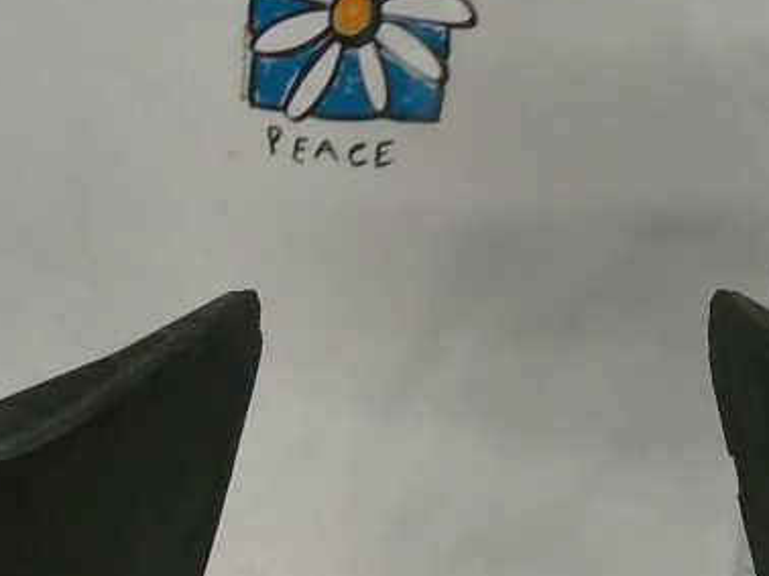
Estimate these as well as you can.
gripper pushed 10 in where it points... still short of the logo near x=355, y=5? no
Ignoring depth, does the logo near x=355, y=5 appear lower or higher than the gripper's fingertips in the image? higher
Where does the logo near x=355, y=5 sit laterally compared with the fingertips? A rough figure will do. left by 2 in
